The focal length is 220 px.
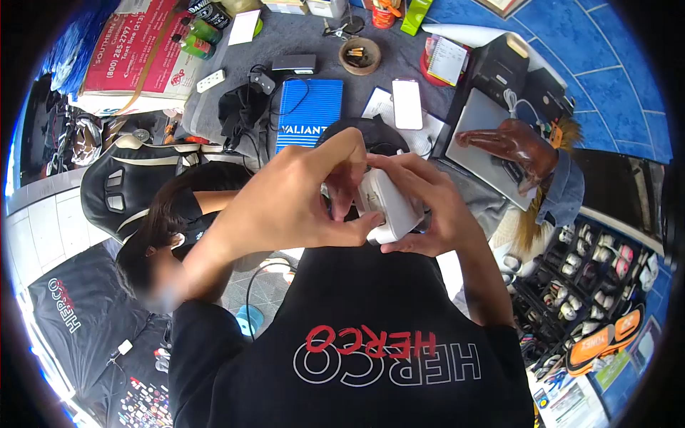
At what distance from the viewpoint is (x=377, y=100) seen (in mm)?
554

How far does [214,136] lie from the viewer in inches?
24.40

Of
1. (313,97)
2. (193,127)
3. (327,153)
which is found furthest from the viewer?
(193,127)

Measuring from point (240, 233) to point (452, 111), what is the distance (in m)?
0.60

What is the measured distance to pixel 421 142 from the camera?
0.57m

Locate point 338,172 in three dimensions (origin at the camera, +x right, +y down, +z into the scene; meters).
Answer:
(-0.005, -0.039, 0.202)

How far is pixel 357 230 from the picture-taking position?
0.553ft

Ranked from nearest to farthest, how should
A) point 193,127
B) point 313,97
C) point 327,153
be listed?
1. point 327,153
2. point 313,97
3. point 193,127

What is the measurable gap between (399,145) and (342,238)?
47.7cm

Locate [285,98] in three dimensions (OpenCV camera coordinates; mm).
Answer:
(-163, -328, 545)

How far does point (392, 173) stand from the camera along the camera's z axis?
197mm

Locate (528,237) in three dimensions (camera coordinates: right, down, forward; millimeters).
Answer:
(599, 75, 524)

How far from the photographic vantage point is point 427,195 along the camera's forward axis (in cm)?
20.6

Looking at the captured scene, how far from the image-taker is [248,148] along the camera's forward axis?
62.8 centimetres

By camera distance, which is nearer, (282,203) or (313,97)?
(282,203)

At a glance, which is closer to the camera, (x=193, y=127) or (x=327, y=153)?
(x=327, y=153)

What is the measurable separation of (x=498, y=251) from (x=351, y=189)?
166.2 centimetres

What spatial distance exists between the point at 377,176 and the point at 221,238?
0.15m

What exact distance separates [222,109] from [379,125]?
1.564 ft

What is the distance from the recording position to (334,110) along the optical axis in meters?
0.55

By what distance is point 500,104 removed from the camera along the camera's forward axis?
43.1 cm

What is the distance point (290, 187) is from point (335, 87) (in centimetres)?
49.6
